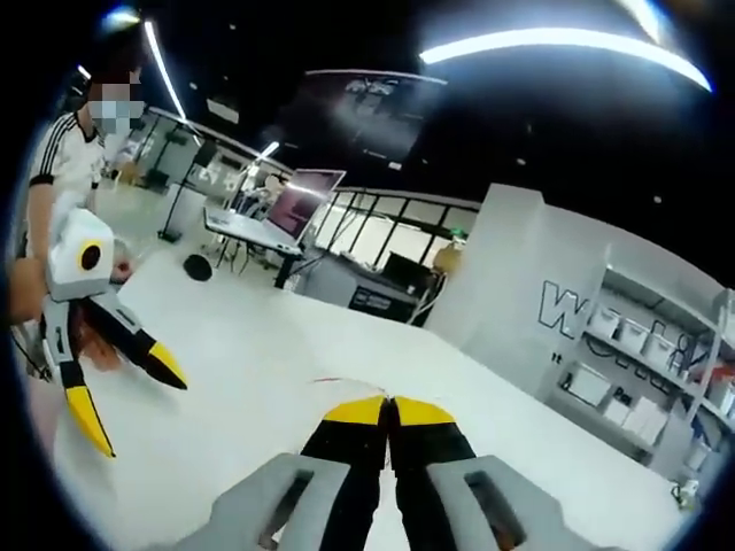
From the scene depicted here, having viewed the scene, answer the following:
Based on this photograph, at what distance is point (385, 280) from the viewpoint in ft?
9.02

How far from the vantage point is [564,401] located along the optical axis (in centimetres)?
148.1

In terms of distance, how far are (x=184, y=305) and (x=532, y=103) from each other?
256.2 centimetres

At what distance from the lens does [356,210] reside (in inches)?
210.06

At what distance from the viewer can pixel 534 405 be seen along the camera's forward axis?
0.68m

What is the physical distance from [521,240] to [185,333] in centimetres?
300.9

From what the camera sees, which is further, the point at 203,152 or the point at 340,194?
the point at 340,194

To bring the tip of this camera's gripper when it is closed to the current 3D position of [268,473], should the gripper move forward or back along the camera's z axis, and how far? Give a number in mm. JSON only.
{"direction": "back", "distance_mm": 81}

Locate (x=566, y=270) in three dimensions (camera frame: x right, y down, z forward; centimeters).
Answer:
(204.8, -16.5, 208.6)

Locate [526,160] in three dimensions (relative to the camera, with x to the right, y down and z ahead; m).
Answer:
(1.634, -1.400, 2.083)

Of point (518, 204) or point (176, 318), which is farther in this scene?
point (518, 204)

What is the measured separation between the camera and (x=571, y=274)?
80.42 inches

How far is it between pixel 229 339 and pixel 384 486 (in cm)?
29.7

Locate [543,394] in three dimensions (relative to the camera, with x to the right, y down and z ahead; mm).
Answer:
(1705, 1139, 1919)

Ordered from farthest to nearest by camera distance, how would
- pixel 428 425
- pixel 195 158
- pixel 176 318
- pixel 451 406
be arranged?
pixel 195 158 → pixel 451 406 → pixel 176 318 → pixel 428 425

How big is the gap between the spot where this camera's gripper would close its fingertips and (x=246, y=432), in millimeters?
179

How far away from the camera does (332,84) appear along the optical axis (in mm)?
616

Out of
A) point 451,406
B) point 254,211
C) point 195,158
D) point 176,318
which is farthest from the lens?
point 254,211

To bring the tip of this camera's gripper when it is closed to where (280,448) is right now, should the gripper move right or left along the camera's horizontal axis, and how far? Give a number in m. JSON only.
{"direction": "left", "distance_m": 0.110}

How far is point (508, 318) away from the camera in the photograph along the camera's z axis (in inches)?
95.11

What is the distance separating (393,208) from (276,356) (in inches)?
186.32

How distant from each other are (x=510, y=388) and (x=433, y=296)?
2.07 metres

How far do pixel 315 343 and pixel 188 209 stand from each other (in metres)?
3.63

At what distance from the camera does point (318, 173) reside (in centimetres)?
68.9

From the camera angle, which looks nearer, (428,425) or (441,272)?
(428,425)

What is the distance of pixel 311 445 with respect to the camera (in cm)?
6.5

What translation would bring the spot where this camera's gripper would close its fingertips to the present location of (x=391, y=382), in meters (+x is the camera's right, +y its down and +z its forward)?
(0.010, 0.140, 0.330)
